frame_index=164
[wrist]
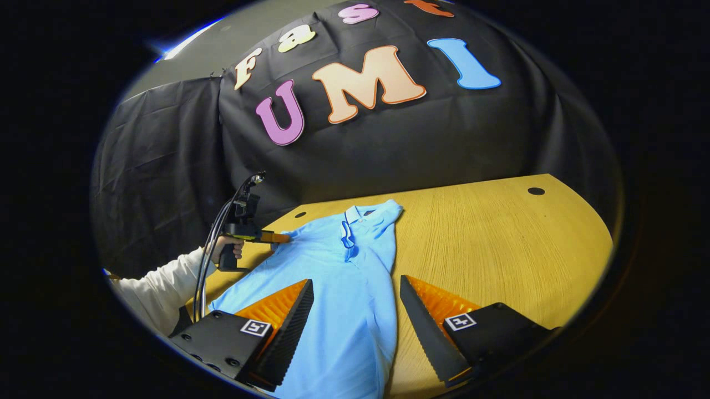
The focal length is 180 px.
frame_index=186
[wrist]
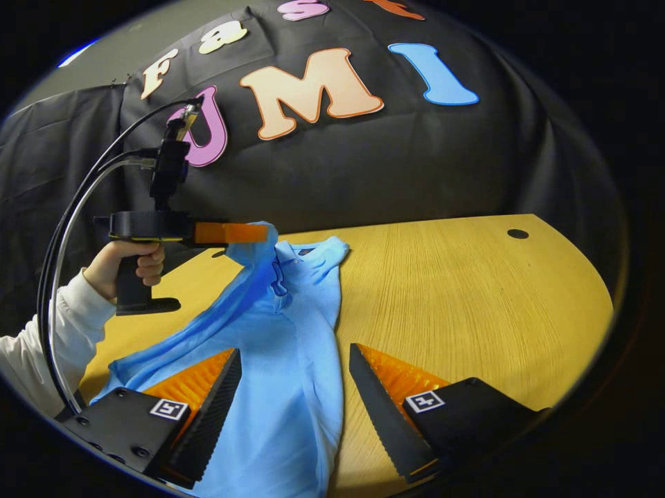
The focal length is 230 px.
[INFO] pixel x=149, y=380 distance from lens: 164 mm.
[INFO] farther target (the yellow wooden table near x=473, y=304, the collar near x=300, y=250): The collar.
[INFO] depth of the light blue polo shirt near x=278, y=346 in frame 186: 238 mm.
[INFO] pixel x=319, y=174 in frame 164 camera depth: 709 mm.
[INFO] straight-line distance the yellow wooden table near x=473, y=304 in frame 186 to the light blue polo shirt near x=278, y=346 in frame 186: 255 mm.
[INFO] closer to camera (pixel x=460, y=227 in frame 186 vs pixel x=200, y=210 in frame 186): Pixel x=460, y=227 in frame 186.
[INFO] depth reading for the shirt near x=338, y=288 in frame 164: 253 mm.
